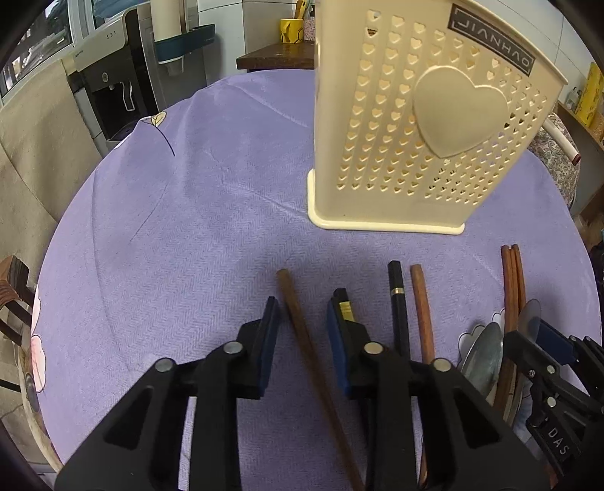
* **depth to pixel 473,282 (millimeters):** 136
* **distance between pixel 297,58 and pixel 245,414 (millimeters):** 663
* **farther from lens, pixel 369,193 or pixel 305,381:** pixel 369,193
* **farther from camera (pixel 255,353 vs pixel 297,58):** pixel 297,58
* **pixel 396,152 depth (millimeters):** 105
